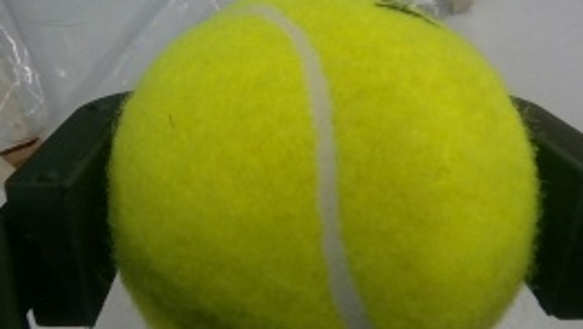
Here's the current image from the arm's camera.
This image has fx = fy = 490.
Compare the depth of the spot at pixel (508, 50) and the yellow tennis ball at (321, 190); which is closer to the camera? The yellow tennis ball at (321, 190) is nearer the lens.
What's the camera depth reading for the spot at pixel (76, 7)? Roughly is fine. The spot at pixel (76, 7) sits about 11 inches away.
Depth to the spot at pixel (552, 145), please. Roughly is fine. Its depth is about 3 inches.
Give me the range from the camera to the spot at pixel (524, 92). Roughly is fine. It's roughly 9 inches from the lens.
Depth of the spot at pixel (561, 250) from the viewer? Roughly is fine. 3 inches, roughly.
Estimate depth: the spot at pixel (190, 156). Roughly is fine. Close to 2 inches.
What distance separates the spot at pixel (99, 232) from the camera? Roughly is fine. Estimated at 3 inches.
